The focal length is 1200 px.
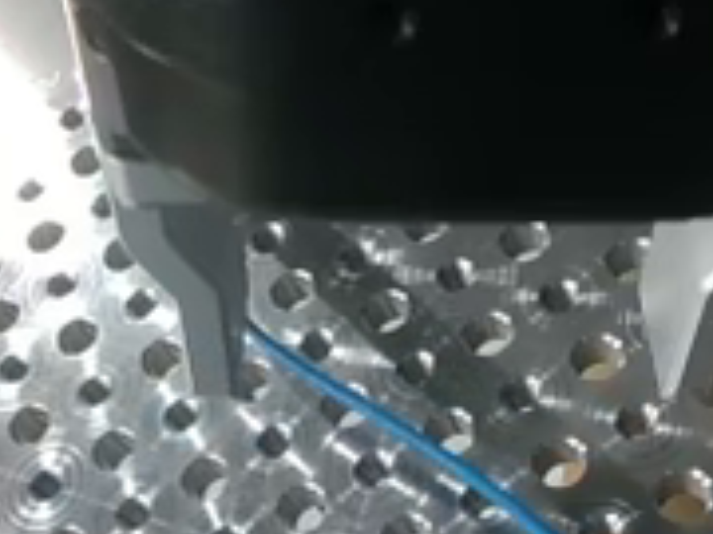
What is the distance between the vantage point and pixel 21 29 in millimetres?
293

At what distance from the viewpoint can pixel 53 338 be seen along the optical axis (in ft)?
0.789

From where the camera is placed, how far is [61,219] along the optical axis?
257 millimetres

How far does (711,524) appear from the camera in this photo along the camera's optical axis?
18.3 centimetres

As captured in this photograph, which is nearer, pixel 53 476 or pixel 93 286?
pixel 53 476

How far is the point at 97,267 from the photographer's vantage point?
0.247 metres

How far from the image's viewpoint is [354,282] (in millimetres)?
225

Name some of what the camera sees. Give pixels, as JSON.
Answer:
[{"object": "cable", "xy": [512, 504]}]

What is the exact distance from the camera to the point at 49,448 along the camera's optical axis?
0.226 m

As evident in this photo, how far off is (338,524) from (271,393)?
29 millimetres

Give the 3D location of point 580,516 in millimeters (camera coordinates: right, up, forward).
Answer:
(36, -40, 189)

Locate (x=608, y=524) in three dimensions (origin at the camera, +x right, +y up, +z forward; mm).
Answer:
(40, -41, 188)

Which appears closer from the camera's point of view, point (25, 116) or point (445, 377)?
point (445, 377)

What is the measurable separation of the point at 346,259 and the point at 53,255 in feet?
0.216

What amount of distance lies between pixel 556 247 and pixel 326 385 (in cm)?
4.8

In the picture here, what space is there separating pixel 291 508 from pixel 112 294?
0.208 feet

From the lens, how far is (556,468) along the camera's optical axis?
0.195 meters

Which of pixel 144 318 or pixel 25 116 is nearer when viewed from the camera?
pixel 144 318
